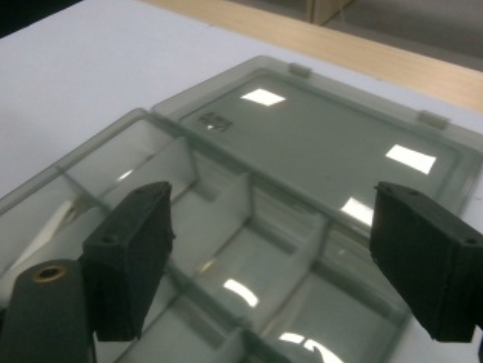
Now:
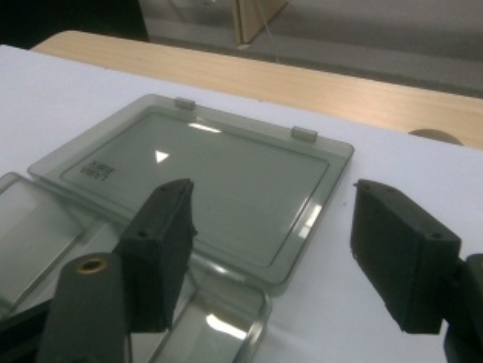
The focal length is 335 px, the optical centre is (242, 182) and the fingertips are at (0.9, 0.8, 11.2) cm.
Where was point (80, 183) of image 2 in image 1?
[200, 131]
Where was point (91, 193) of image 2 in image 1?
[211, 142]
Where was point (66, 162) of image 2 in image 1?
[184, 108]
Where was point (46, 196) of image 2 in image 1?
[171, 137]
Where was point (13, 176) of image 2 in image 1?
[140, 112]
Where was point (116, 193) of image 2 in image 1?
[236, 146]
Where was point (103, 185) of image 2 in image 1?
[223, 136]
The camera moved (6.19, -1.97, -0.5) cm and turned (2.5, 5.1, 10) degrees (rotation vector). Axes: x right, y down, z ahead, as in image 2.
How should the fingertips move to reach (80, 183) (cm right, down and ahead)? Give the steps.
Match in image 1: (200, 131)
Lens distortion: small
Without the rotation = (200, 131) rotated by (-2.5, -5.1, -10) degrees = (163, 156)
Parallax in x = 163 - 80 = 83 px
Pixels from centre = 163 - 242 = -79 px
Depth = (focal length * move right - pixels from centre * move ahead) / parallax = (335 * 6.19 - (-79) * (-0.5)) / 83 = (2073.65 - 39.5) / 83 = 2034.15 / 83 = 24.5 cm
Right of the camera = (x - centre x) * depth / focal length = (80 - 242) * 24.5 / 335 = -11.8 cm
Down from the camera = (y - centre y) * depth / focal length = (183 - 182) * 24.5 / 335 = 0.1 cm
Offset = (right, down, depth) - fingertips = (-11.8, 0.1, 24.5) - (0.9, 0.8, 11.2) = (-12.7, -0.7, 13.3) cm
Would closing now pinch that exact spot? no
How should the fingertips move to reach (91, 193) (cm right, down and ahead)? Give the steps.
Match in image 1: (211, 142)
Lens distortion: small
Without the rotation = (211, 142) rotated by (-2.5, -5.1, -10) degrees = (176, 165)
Parallax in x = 176 - 91 = 85 px
Pixels from centre = 176 - 242 = -66 px
Depth = (focal length * move right - pixels from centre * move ahead) / parallax = (335 * 6.19 - (-66) * (-0.5)) / 85 = (2073.65 - 33) / 85 = 2040.65 / 85 = 24.0 cm
Right of the camera = (x - centre x) * depth / focal length = (91 - 242) * 24.0 / 335 = -10.8 cm
Down from the camera = (y - centre y) * depth / focal length = (193 - 182) * 24.0 / 335 = 0.8 cm
Offset = (right, down, depth) - fingertips = (-10.8, 0.8, 24.0) - (0.9, 0.8, 11.2) = (-11.7, 0.0, 12.8) cm
Would closing now pinch that exact spot? no
